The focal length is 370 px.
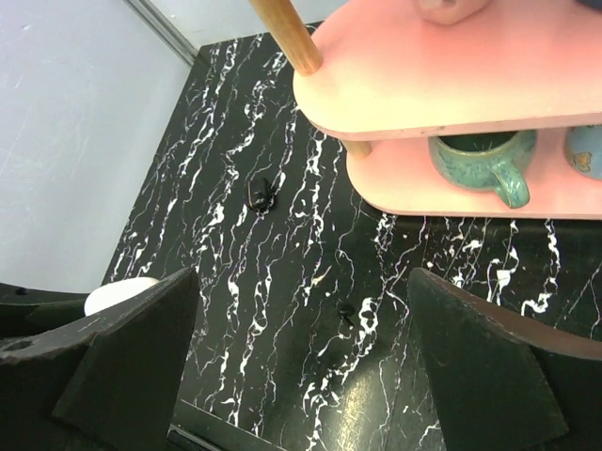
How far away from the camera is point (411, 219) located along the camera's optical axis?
18.81 inches

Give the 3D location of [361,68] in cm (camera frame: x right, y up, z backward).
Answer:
(5.4, 15.2, -34.6)

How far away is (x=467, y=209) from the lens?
1.391 ft

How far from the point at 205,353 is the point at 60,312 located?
315 mm

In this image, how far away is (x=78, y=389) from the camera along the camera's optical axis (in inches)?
2.90

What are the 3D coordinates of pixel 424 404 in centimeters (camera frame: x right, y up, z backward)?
(13.0, -19.0, -39.6)

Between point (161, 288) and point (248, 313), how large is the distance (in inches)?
16.99

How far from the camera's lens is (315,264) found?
51.8 cm

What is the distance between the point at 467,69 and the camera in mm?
295

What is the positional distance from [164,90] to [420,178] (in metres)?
0.650

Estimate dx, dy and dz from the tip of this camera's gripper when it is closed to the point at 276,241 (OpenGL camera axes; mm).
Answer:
(-42, 1, -412)

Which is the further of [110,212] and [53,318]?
[110,212]

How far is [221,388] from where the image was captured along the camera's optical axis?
0.514 m

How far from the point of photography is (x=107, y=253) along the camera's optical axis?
2.437ft

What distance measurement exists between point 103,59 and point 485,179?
729mm

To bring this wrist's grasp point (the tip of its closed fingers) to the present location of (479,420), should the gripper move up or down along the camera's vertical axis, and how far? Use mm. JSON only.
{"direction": "down", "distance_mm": 27}

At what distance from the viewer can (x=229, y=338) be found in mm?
537

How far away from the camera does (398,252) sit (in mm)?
470

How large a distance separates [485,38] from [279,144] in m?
0.385

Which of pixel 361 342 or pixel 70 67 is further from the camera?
pixel 70 67

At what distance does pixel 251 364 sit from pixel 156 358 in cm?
42.4

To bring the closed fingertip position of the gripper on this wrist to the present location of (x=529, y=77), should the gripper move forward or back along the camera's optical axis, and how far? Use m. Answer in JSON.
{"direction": "forward", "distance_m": 0.120}

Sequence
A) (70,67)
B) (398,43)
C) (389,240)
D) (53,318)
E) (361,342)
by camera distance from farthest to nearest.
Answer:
(70,67) → (389,240) → (361,342) → (398,43) → (53,318)

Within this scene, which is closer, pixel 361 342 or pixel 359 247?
pixel 361 342

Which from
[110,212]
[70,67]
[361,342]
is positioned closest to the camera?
[361,342]

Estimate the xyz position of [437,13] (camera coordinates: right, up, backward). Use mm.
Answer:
(111, 181, -305)

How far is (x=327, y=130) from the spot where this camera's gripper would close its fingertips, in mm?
223
